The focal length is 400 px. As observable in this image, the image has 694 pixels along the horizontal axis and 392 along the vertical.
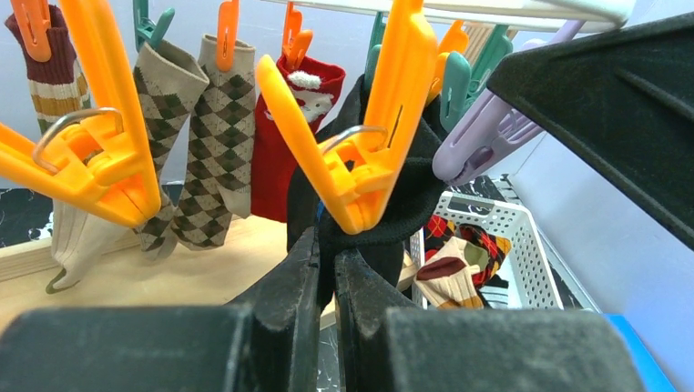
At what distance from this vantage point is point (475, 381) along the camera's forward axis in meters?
0.030

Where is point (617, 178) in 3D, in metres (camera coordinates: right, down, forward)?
(0.075, -0.005, 0.110)

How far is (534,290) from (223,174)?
52.6 cm

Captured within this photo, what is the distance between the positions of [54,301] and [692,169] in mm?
607

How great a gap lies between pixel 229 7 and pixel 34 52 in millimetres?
141

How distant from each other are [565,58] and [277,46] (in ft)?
1.625

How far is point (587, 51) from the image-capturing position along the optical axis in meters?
0.114

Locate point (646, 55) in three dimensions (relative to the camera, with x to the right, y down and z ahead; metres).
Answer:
(0.080, -0.037, 0.106)

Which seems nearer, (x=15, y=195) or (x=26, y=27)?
(x=26, y=27)

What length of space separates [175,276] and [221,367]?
1.887 ft

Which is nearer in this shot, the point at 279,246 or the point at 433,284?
the point at 433,284

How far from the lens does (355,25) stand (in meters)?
0.571

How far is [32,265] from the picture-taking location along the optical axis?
1.585ft

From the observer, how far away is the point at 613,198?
75.3cm

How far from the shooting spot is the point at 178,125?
0.367 meters

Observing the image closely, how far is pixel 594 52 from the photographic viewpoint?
0.114 meters

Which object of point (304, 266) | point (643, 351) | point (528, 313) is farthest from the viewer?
point (643, 351)

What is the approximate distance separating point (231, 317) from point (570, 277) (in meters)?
0.909

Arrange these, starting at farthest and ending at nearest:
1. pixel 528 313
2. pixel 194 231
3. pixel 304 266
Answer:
pixel 194 231 > pixel 304 266 > pixel 528 313

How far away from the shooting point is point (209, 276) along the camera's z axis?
560 millimetres

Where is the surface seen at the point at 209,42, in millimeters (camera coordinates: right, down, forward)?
(-118, -133, 333)

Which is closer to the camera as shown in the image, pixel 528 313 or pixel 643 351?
pixel 528 313

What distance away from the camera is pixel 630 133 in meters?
0.112
